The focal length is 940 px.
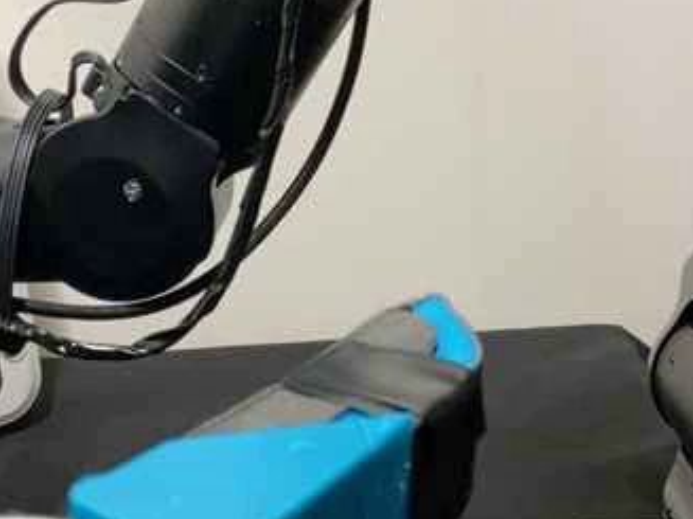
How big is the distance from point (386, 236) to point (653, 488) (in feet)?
0.970

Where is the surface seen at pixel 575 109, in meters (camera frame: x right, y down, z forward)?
(0.173, -0.115, 0.729)

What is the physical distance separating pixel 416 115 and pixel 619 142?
15.8cm

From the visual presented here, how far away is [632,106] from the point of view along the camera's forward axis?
2.398ft

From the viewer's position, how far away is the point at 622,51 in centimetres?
71.8

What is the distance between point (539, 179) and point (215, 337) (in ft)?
0.946

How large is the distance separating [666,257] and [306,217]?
287mm

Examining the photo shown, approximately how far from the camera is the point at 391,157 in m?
0.736

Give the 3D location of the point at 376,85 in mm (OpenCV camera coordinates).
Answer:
(22, -133, 718)

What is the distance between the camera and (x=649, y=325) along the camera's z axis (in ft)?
2.562

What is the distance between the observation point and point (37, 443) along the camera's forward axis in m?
0.638

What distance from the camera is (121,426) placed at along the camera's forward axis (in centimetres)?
65.1

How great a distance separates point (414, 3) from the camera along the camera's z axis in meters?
0.693

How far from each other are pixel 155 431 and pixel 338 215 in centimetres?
22.3

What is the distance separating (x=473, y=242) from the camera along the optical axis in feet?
2.482

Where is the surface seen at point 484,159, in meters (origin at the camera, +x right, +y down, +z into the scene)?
(0.106, -0.077, 0.737)

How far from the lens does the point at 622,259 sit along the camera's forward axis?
0.766 metres

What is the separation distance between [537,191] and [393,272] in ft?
0.422
